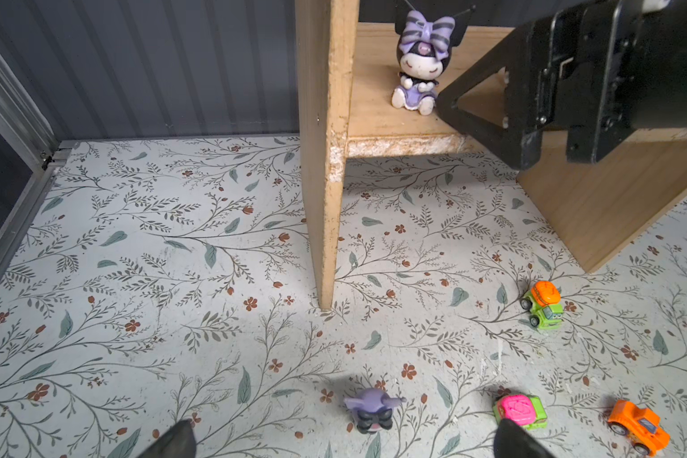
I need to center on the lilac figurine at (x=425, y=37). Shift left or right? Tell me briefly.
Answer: Right, as far as I can tell.
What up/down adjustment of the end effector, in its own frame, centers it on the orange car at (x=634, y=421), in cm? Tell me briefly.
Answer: It's 17.7 cm down in the gripper's frame.
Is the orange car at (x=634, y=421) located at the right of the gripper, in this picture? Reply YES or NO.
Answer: YES.
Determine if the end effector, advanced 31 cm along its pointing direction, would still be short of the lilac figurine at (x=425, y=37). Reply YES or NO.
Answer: NO.
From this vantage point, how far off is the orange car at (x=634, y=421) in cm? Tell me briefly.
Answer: Roughly 29.8 cm from the viewpoint.
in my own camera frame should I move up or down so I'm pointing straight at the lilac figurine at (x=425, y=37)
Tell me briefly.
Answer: Go up to aim at the lilac figurine at (x=425, y=37).
